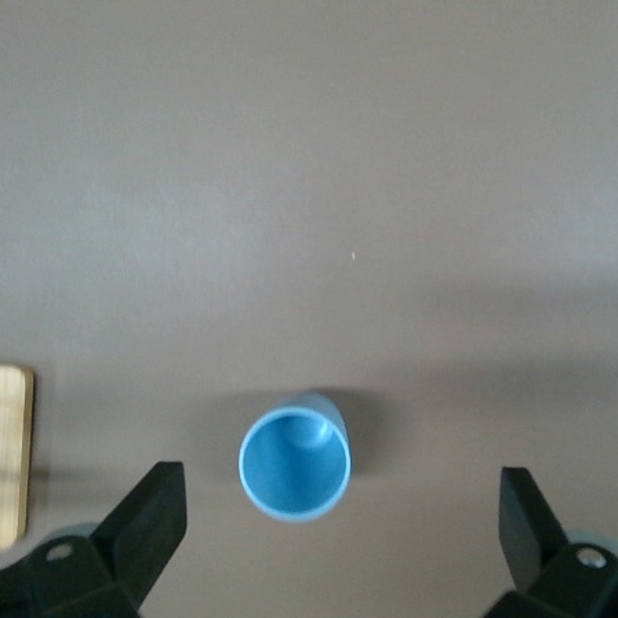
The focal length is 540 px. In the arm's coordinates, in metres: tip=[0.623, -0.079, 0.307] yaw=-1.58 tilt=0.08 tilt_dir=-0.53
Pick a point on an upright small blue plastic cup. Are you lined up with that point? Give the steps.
Upright small blue plastic cup: pixel (294, 461)
Spot straight below the gripper: (351, 358)
Offset right in the picture ≈ -0.050 m
Offset up in the picture ≈ -0.085 m
Picture right, in the arm's axes = (cos(yaw), sin(yaw)) = (cos(-1.58), sin(-1.58)) = (-0.009, -1.000)
Picture up, in the arm's axes = (-sin(yaw), cos(yaw)) = (1.000, -0.009)
Move = offset right × picture right + offset up × picture up = -0.050 × (-0.009, -1.000) + (-0.085) × (1.000, -0.009) = (-0.085, 0.051) m
Target = tip + move = (0.623, -0.079) + (-0.085, 0.051) = (0.538, -0.028) m
Distance to move = √((-0.085)² + 0.051²) = 0.099 m
Lined up (within 0.02 m)? 0.099 ≥ 0.02, so no
